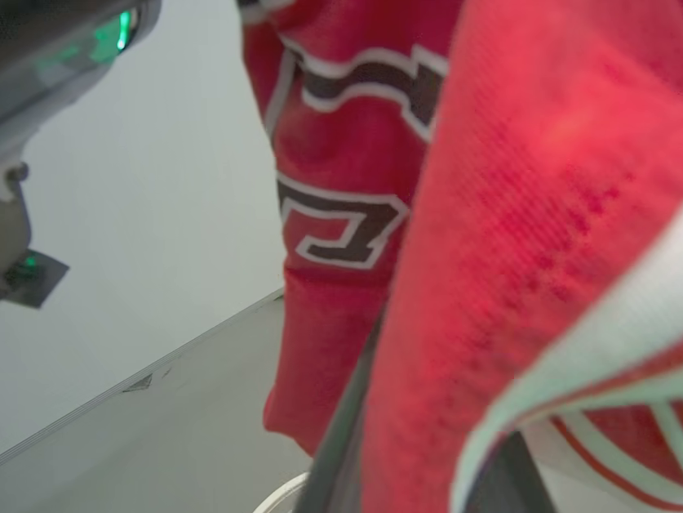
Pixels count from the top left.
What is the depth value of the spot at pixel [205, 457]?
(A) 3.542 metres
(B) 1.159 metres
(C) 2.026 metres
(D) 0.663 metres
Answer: D
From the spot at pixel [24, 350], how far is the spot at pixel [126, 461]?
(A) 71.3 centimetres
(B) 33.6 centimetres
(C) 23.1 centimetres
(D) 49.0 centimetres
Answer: C
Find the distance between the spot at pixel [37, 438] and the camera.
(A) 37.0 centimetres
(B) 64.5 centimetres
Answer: B
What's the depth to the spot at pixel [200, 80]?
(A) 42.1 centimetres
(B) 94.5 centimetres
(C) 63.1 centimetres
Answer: C
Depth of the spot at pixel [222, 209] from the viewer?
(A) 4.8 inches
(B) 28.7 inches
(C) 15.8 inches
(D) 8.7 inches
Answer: B
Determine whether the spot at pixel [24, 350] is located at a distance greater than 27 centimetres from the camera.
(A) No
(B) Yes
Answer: B
